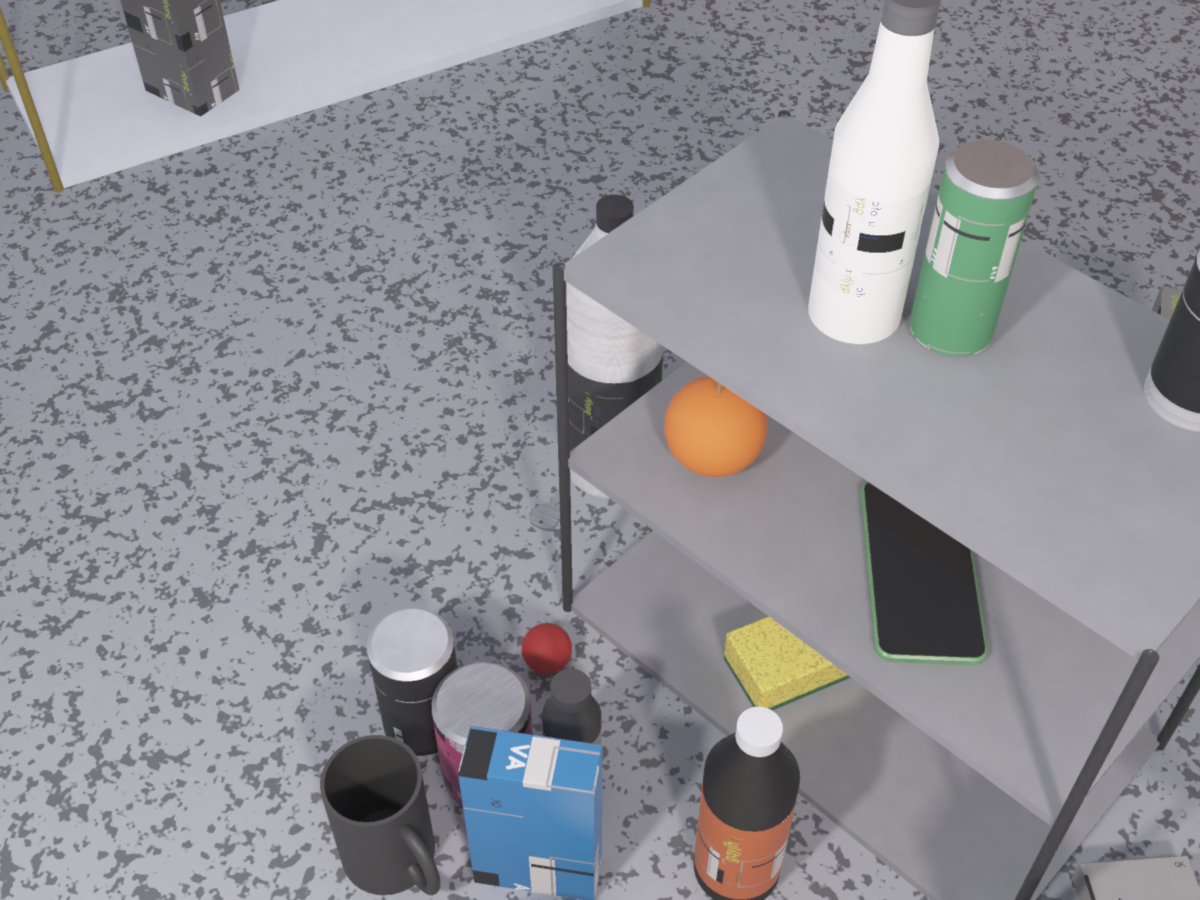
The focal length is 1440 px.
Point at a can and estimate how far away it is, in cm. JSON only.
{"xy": [972, 246], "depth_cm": 83.6}
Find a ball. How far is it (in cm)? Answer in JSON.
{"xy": [546, 648], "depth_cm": 118.8}
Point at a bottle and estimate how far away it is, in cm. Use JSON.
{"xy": [746, 810], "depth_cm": 97.2}
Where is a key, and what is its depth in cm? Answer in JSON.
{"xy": [546, 515], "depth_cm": 132.6}
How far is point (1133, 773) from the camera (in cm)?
114.7
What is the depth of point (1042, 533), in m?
0.82
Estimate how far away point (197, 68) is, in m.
1.67
